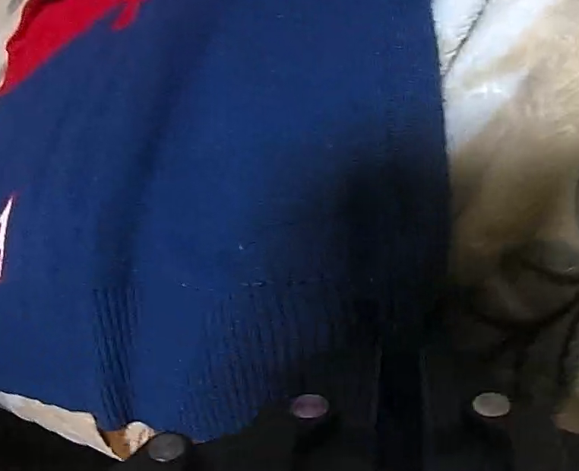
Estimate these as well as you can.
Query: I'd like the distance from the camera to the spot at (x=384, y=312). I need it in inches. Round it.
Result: 4
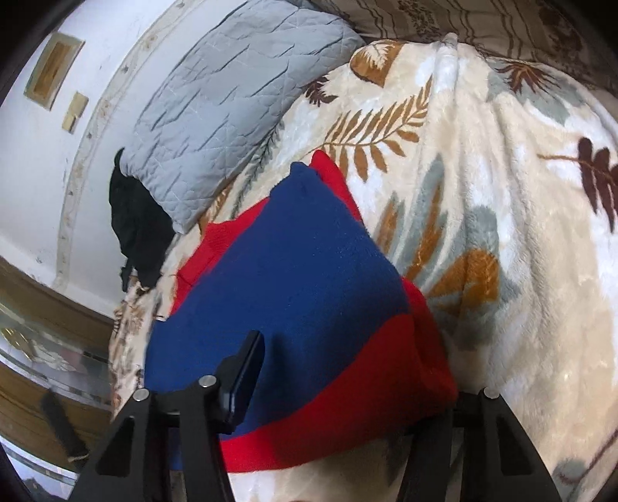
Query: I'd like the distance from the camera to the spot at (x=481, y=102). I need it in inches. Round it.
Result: 4
